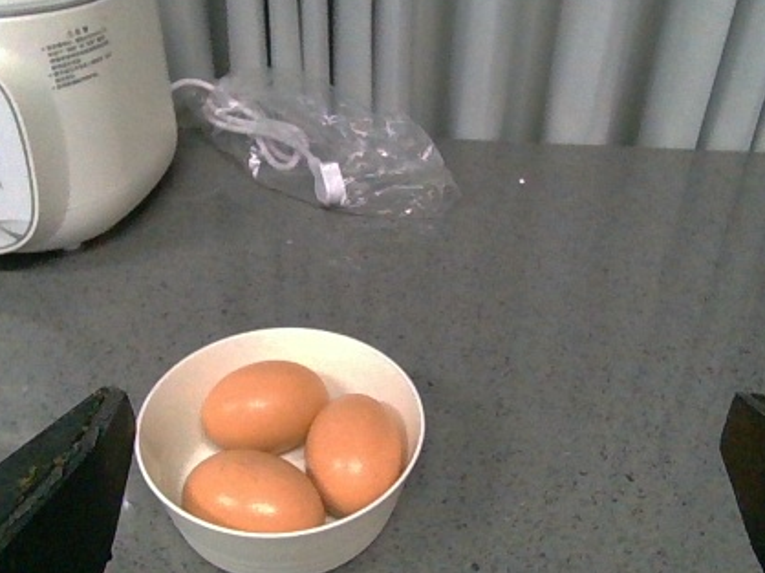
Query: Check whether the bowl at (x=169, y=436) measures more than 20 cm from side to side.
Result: no
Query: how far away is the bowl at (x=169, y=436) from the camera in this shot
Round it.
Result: 32 cm
